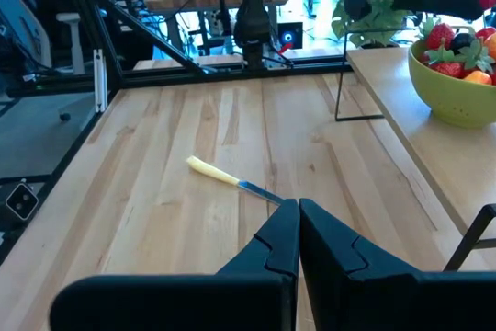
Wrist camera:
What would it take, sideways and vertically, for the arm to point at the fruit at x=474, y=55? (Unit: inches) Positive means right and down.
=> +7.4, -2.1
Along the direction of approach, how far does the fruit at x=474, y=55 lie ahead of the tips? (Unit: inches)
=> 8.6
